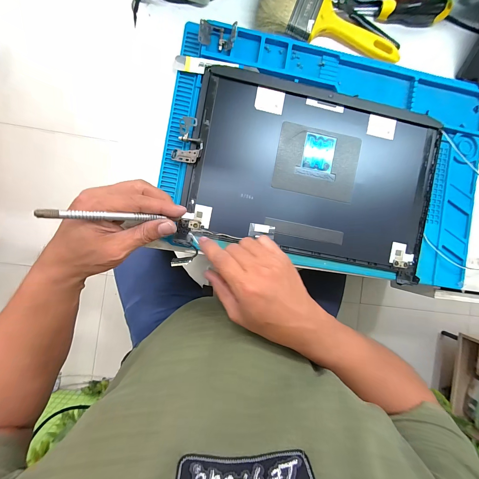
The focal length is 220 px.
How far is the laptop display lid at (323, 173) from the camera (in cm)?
32.9
